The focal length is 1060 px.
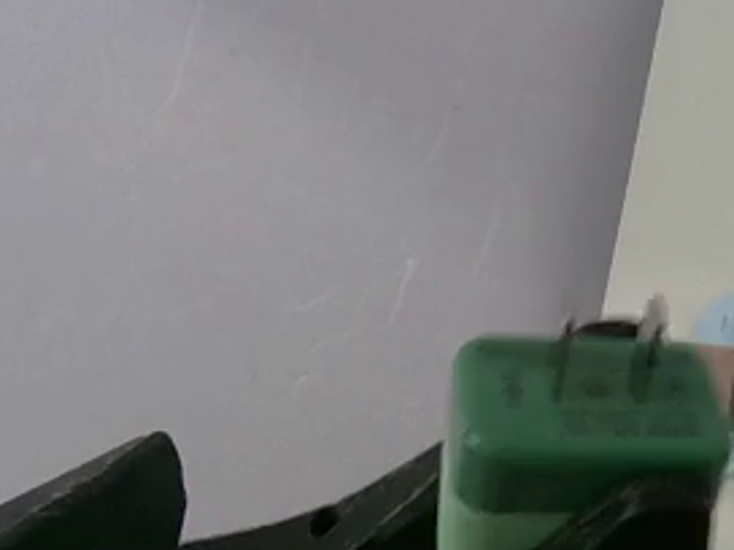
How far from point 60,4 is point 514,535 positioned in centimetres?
67.6

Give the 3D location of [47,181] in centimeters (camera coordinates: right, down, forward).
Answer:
(-21.5, -6.2, 76.6)

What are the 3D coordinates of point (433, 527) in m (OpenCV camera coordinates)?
(0.012, 0.045, 0.188)

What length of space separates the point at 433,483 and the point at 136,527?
68 mm

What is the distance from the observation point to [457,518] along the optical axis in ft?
0.516

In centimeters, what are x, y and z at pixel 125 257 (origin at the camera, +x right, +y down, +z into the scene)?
(-16.7, -1.1, 78.0)

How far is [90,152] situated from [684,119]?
0.408m

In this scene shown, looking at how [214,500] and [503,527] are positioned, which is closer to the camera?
[503,527]

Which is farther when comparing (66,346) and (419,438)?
(419,438)

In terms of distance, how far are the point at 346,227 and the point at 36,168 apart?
0.707 ft

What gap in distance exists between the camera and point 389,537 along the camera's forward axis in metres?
0.193

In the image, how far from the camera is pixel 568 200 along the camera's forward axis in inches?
32.70

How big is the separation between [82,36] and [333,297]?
24.8 centimetres

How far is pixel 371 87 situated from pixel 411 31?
5.1cm

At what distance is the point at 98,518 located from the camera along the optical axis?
125 millimetres

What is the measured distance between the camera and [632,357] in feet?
0.496

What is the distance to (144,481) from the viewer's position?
140 millimetres

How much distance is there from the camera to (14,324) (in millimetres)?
773

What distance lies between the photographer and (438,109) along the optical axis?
805 mm

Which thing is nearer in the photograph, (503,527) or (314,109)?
(503,527)

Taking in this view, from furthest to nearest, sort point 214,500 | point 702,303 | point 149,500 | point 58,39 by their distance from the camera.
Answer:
point 214,500, point 58,39, point 702,303, point 149,500

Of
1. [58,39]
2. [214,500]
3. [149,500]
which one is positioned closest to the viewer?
[149,500]

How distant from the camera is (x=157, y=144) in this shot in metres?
0.775
